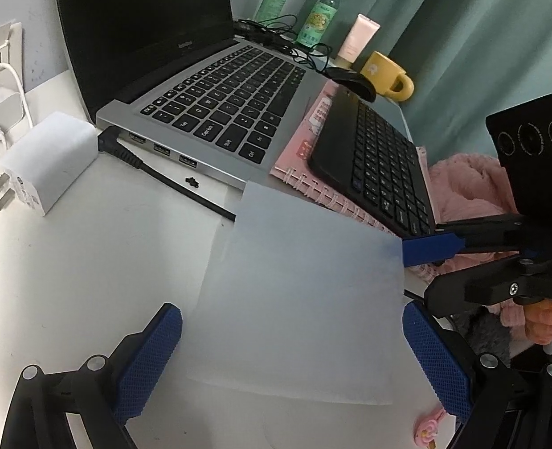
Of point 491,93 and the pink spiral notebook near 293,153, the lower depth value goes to the pink spiral notebook near 293,153.
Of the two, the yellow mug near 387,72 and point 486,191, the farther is the yellow mug near 387,72.
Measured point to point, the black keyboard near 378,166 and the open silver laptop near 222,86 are 7 inches apart.
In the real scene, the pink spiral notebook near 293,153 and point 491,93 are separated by 25 inches, point to point.
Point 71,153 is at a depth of 5 inches.
